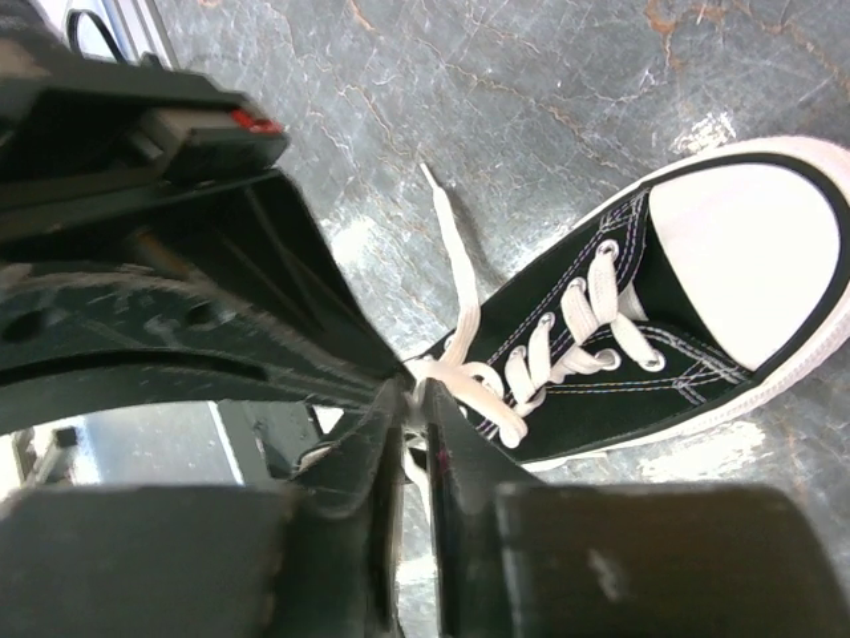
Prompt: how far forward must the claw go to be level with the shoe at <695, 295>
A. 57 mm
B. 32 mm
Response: B. 32 mm

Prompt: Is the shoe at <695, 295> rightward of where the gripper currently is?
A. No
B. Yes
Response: B. Yes

